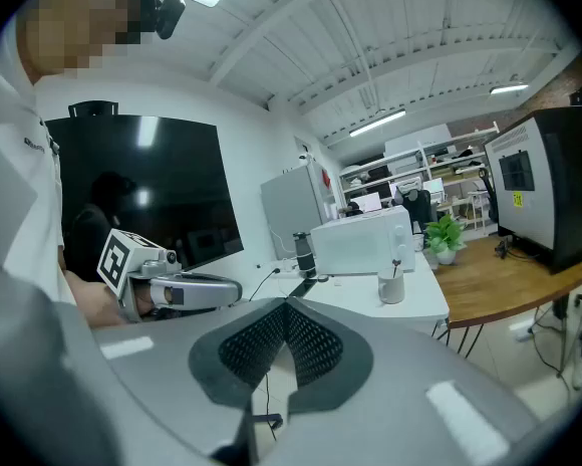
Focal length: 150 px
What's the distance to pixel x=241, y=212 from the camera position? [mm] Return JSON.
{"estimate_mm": 1237}

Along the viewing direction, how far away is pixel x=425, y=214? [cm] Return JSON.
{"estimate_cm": 153.3}

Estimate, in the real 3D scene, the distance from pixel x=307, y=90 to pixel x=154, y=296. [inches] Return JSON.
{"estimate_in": 111.1}

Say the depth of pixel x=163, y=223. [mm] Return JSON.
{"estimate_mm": 467}

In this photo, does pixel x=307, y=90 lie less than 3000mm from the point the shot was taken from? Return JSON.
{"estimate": true}

